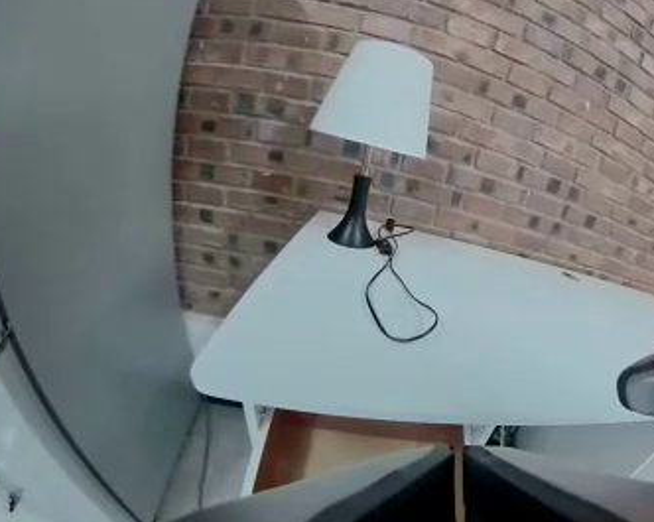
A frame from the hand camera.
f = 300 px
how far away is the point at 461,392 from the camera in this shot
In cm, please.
approximately 26.8 cm
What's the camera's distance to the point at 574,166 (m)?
approximately 0.638 m
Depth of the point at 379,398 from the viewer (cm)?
approximately 26.3 cm
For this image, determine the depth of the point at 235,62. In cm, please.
approximately 72.6 cm
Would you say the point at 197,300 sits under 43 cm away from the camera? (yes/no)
no
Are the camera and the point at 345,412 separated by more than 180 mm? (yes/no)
yes
